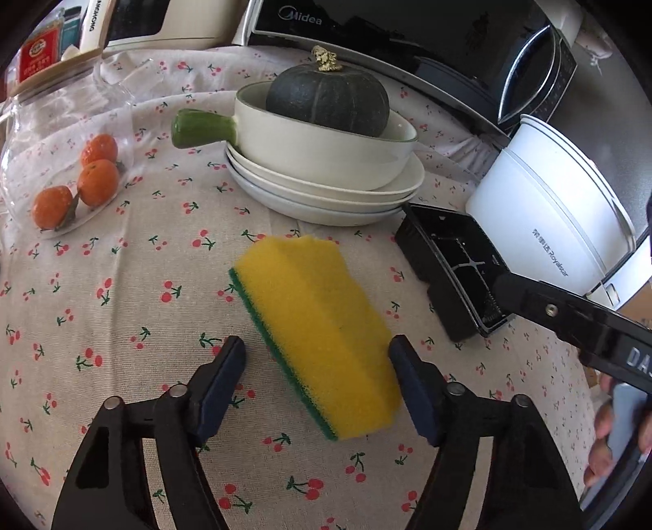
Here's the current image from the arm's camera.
### Could you estimate how far the point at x=115, y=345 is from the camera, in cm? A rough figure will do. Digits only.
9

### Could you estimate how far the dark green pumpkin at pixel x=328, y=100 is from the camera, in cm? A rough figure will do. Digits only.
14

### Could you estimate how far the point at x=212, y=336 is from the camera, in cm? A rough figure will do. Digits only.
12

### Could you estimate how far the point at x=351, y=323 is from the camera, in cm? A rough figure will do. Digits only.
11

### Could you estimate how far the point at x=140, y=95 is from the camera, in cm? A rough figure will do. Digits only.
15

